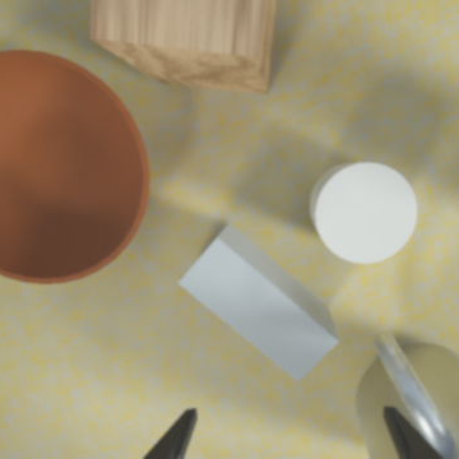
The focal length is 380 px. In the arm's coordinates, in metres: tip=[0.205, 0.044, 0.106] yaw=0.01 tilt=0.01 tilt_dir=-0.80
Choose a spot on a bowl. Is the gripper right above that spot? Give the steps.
Bowl: pixel (32, 166)
Where the gripper would land: (288, 365)
Offset right in the image: about -0.136 m
Offset up in the image: about 0.096 m
Image right, in the arm's axes = (cos(yaw), sin(yaw)) = (cos(0.01), sin(0.01)) = (1.000, 0.010)
Image up, in the arm's axes = (-sin(yaw), cos(yaw)) = (-0.010, 1.000)
Move = offset right * image right + offset up * image up = -0.136 * (1.000, 0.010) + 0.096 * (-0.010, 1.000) = (-0.137, 0.095) m
Goal = tip + move = (0.205, 0.044) + (-0.137, 0.095) = (0.068, 0.139) m
Distance to move = sqrt((-0.137)^2 + 0.095^2) = 0.167 m
Lined up (within 0.02 m)? 0.167 >= 0.02, so no
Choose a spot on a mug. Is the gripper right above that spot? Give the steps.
Mug: pixel (453, 398)
Where the gripper would land: (288, 365)
Offset right in the image: about 0.075 m
Offset up in the image: about -0.012 m
Image right, in the arm's axes = (cos(yaw), sin(yaw)) = (cos(0.01), sin(0.01)) = (1.000, 0.010)
Image up, in the arm's axes = (-sin(yaw), cos(yaw)) = (-0.010, 1.000)
Move = offset right * image right + offset up * image up = 0.075 * (1.000, 0.010) + (-0.012) * (-0.010, 1.000) = (0.075, -0.011) m
Goal = tip + move = (0.205, 0.044) + (0.075, -0.011) = (0.280, 0.033) m
Distance to move = sqrt(0.075^2 + (-0.011)^2) = 0.076 m
Lined up (within 0.02 m)? 0.076 >= 0.02, so no
